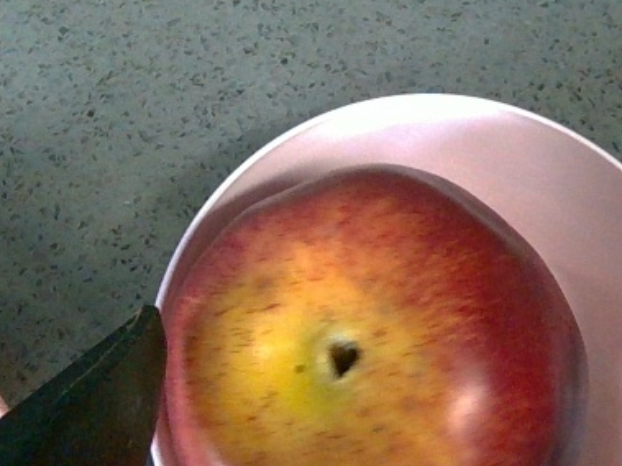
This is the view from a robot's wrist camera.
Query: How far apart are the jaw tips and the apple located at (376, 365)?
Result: 0.010 m
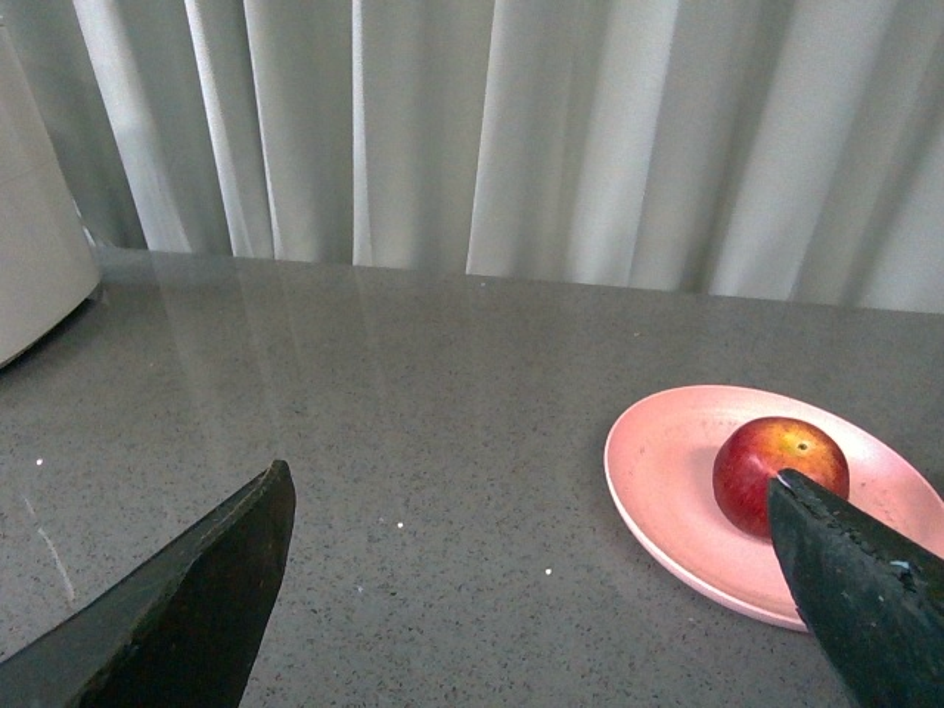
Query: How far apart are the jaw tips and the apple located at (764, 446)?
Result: 0.325 m
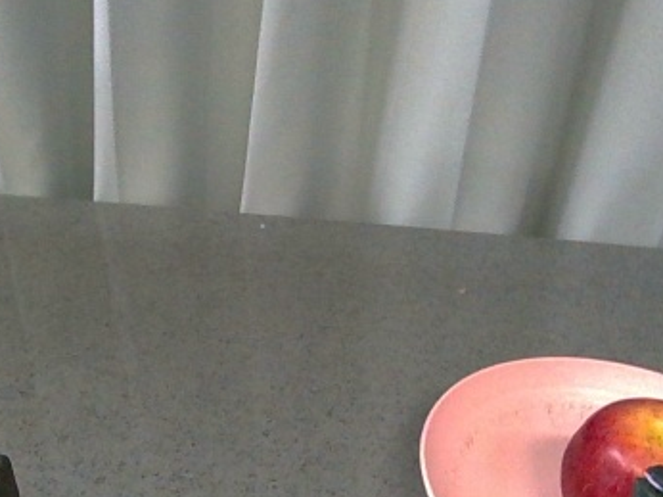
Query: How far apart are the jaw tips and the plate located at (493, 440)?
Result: 0.395 m
